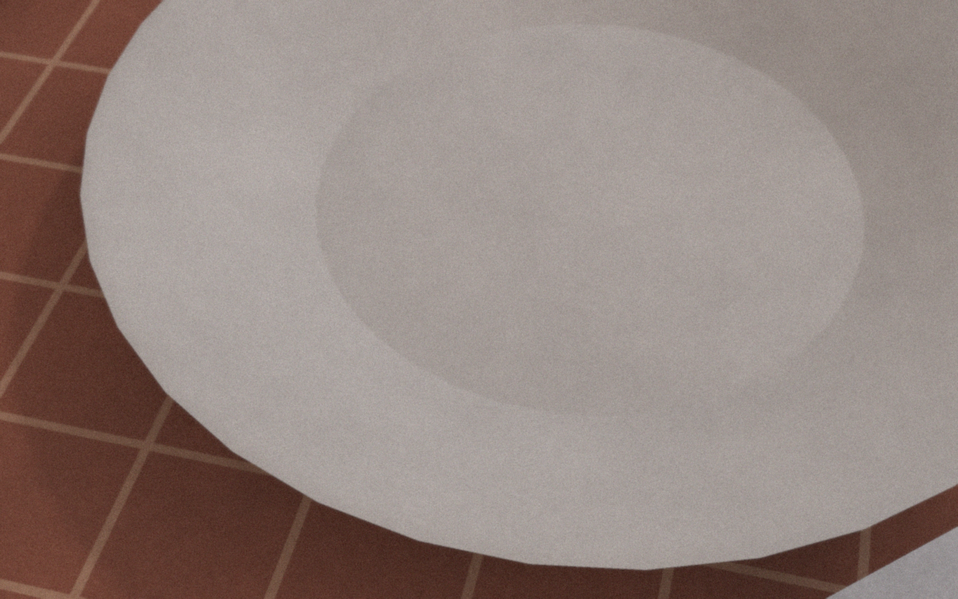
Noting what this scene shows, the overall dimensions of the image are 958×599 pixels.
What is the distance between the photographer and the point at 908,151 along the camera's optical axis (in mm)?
286

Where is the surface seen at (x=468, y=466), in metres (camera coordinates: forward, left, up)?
(0.229, 0.002, -0.028)

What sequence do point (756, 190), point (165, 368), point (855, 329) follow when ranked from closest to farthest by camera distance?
point (165, 368) < point (855, 329) < point (756, 190)

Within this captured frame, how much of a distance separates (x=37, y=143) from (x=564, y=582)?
0.517 feet

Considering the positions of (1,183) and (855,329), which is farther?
(1,183)

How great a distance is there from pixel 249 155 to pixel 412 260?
43mm

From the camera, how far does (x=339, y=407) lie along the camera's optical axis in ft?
0.780

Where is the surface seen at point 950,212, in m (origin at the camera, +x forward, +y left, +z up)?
(0.271, -0.094, 0.017)

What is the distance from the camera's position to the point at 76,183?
29.4cm

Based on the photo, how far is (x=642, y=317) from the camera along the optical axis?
263 millimetres

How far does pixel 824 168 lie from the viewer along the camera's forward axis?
11.39 inches

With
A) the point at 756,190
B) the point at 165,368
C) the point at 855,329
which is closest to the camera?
the point at 165,368

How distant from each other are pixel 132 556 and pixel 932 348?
14.7cm

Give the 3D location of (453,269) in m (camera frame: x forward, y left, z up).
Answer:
(0.271, 0.005, 0.006)

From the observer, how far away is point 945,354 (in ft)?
0.797

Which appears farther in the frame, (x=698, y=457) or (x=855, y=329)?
(x=855, y=329)

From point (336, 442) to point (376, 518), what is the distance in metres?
0.021

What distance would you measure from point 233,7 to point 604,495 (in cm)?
14.6

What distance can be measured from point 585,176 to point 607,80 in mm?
32

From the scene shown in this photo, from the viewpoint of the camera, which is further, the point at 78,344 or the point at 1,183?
the point at 1,183

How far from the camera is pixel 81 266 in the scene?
10.94 inches

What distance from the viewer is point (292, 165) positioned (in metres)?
0.288

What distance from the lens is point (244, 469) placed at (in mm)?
245
